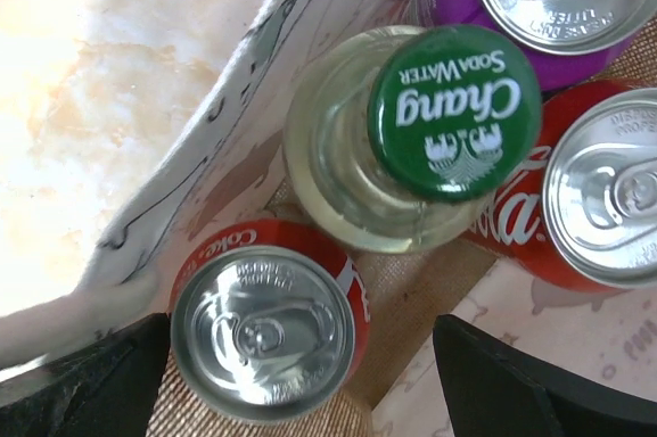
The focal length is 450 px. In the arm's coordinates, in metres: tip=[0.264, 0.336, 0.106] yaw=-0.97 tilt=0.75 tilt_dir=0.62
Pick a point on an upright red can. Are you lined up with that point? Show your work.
Upright red can: pixel (264, 330)
Going straight down, the gripper lands at: (301, 320)
Error right in the image ≈ -0.009 m
Error up in the image ≈ 0.004 m
Image right, in the arm's axes = (cos(yaw), sin(yaw)) = (cos(-0.97), sin(-0.97)) = (0.565, -0.825)
Image up, in the arm's axes = (-sin(yaw), cos(yaw)) = (0.825, 0.565)
Move = error right · image right + error up · image up = -0.009 · (0.565, -0.825) + 0.004 · (0.825, 0.565) = (-0.002, 0.010) m
Target = tip + move = (0.264, 0.336) + (-0.002, 0.010) = (0.262, 0.346) m
Length of the move = √((-0.002)² + 0.010²) = 0.010 m
Lined up (within 0.02 m)? 0.010 < 0.02, so yes
